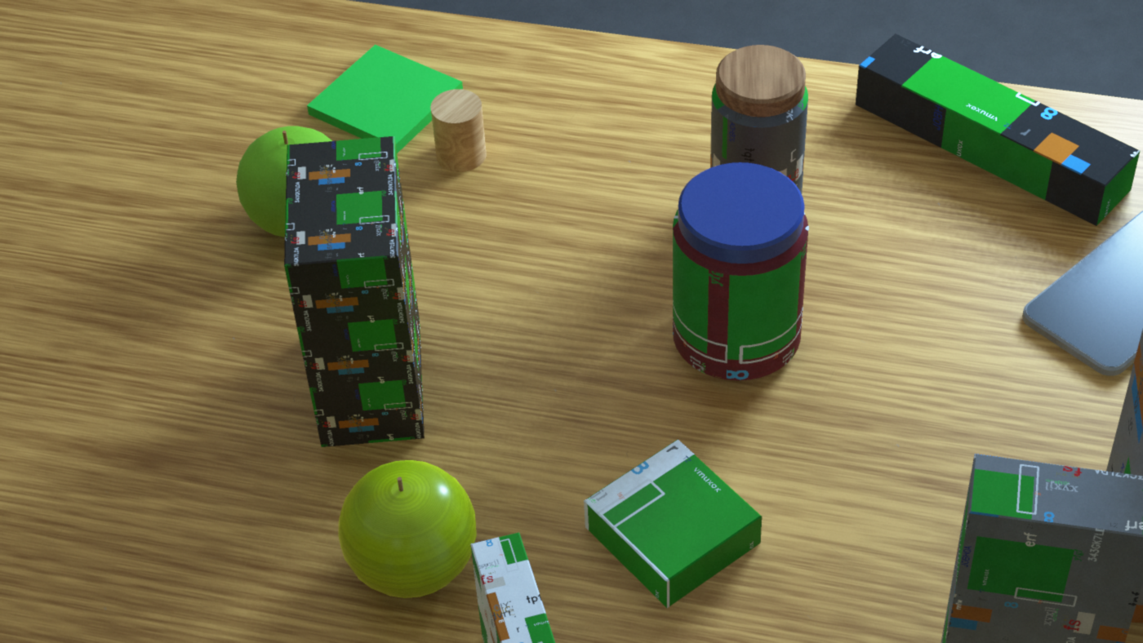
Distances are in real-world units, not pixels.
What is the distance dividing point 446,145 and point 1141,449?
0.55 metres

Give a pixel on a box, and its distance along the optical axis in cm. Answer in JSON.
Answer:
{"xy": [673, 522], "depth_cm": 115.9}

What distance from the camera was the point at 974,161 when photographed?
1390mm

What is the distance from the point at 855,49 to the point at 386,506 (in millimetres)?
1891

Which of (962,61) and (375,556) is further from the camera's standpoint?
(962,61)

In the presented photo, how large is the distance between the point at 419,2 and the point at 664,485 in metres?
1.91

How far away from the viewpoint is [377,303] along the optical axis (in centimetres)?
115.1

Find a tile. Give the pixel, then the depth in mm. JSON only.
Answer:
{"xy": [382, 97], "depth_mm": 1451}

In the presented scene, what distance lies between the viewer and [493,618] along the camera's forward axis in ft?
3.43

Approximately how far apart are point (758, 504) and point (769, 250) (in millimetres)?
153

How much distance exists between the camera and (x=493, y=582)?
106.0 cm

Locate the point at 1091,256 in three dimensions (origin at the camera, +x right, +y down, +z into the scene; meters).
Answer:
(0.342, -0.043, 1.318)

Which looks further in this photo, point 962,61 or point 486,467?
point 962,61

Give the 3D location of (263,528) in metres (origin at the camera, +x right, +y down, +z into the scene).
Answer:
(-0.185, 0.124, 1.202)

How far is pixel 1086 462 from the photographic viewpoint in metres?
1.21

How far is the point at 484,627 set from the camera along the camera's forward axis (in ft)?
3.65

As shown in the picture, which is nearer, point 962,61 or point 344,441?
point 344,441

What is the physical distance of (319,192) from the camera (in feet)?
3.81

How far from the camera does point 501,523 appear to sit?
47.16 inches
